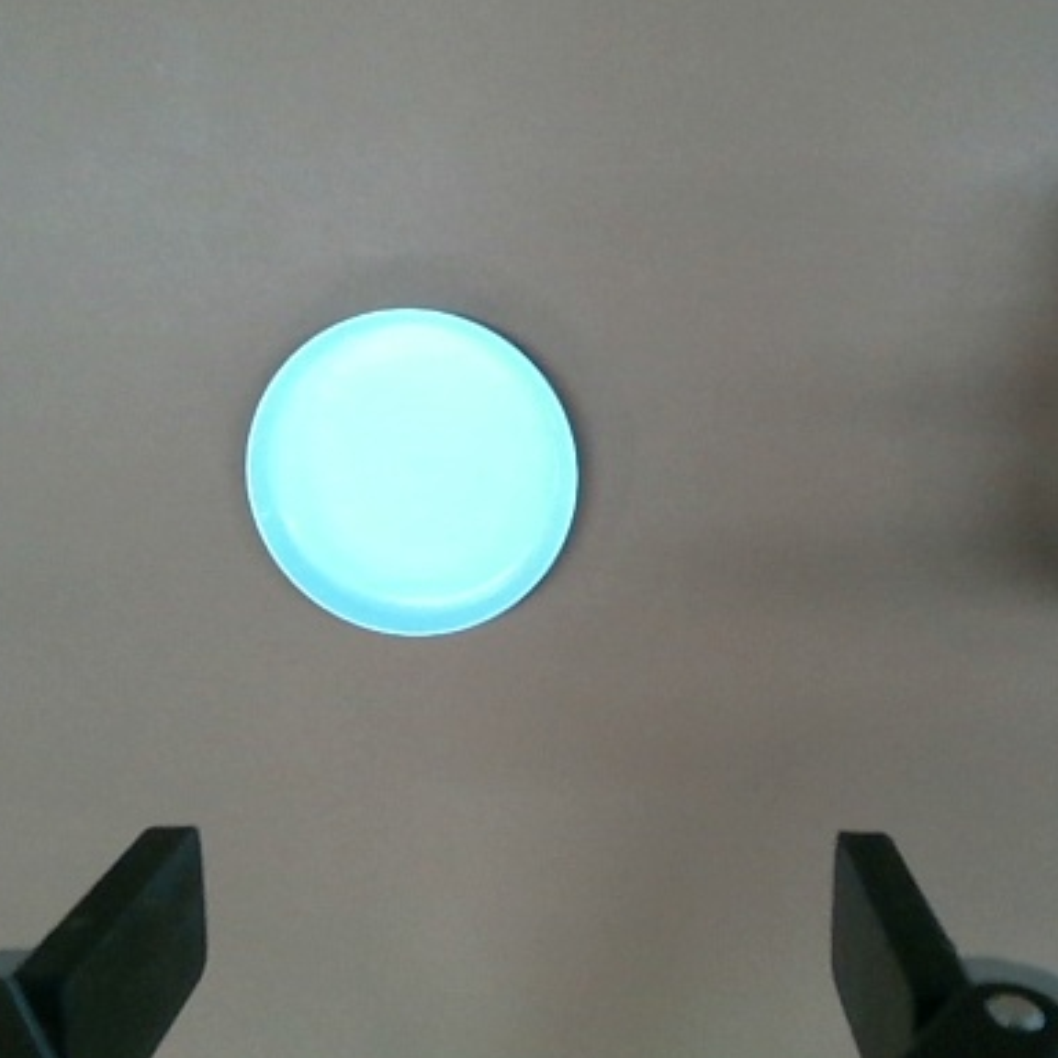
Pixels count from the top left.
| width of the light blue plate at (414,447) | 0.187 m |
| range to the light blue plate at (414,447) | 0.610 m |
